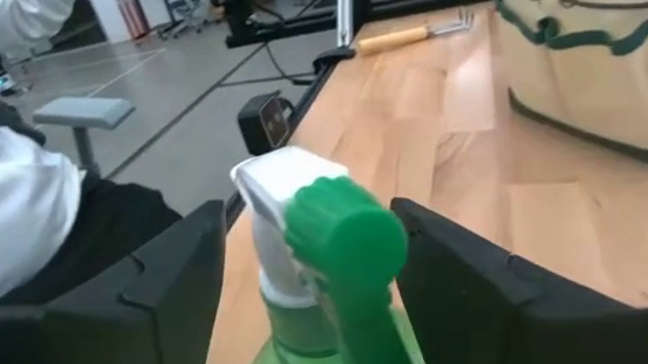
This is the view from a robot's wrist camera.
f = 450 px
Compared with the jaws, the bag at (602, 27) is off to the right.
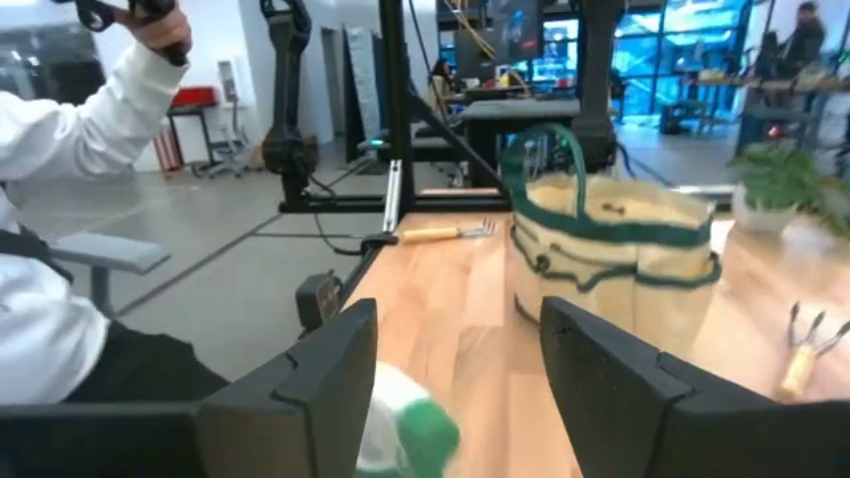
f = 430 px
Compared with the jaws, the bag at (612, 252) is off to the right.
